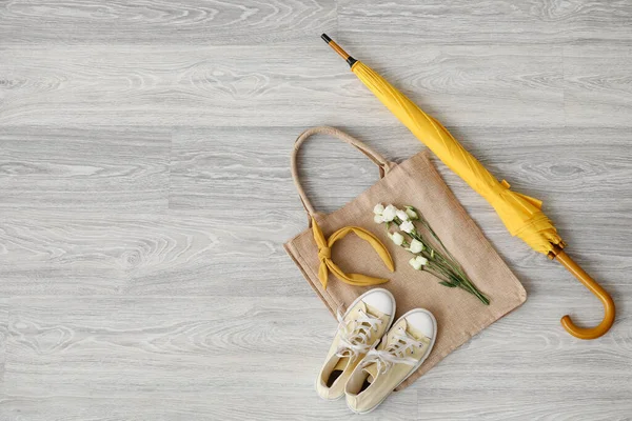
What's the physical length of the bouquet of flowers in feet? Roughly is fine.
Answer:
It measures roughly 1 foot.
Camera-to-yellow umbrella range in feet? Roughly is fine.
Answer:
I'd say 6 feet.
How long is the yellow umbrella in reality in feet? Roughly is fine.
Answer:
Roughly 3 feet at its longest.
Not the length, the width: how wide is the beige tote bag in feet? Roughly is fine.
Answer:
Best guess: 1 foot.
